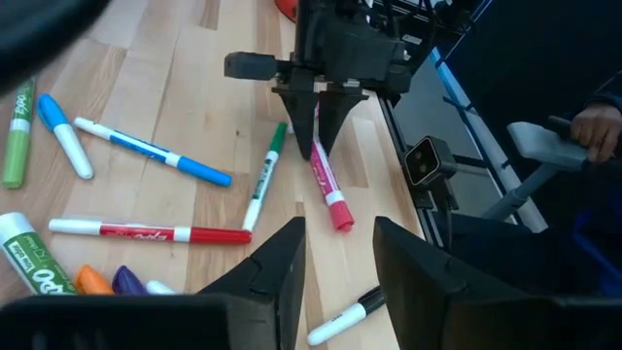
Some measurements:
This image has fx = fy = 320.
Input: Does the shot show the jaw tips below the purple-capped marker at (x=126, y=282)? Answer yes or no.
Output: no
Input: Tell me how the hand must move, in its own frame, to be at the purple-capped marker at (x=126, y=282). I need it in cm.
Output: 13.2 cm left, 7.8 cm down and 7.1 cm forward
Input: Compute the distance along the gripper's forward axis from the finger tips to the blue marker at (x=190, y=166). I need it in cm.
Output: 16.1 cm
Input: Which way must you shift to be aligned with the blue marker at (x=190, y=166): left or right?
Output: left
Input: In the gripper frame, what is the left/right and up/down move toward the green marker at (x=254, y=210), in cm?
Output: 6.1 cm left and 6.3 cm down
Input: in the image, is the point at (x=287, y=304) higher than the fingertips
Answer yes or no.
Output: no
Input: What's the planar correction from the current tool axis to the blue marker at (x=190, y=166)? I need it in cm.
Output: 11.6 cm left and 2.8 cm down
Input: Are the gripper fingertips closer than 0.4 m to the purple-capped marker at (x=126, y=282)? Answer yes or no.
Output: yes
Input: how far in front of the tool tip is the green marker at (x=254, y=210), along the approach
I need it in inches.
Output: 5.8 in
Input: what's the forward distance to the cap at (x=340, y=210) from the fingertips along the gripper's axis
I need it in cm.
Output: 16.7 cm
